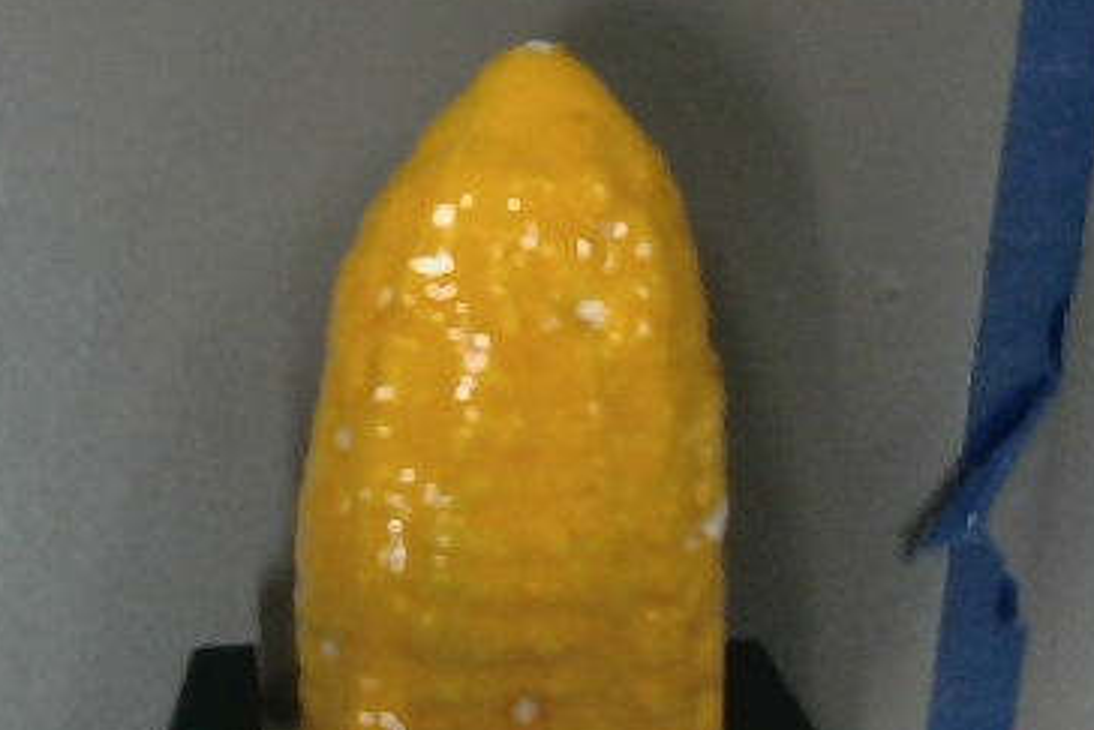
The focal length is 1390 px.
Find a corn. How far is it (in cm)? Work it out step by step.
Pixel: (515, 476)
Edge pixels: (302, 494), (725, 494)
Apparent size = 725 - 302 = 423 px
Actual size: about 3.9 cm
Depth = focal length * actual size / apparent size = 1390 * 3.9 / 423 = 12.8 cm
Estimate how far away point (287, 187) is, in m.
0.15
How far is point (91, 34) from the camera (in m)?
0.15
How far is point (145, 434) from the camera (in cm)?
15.2
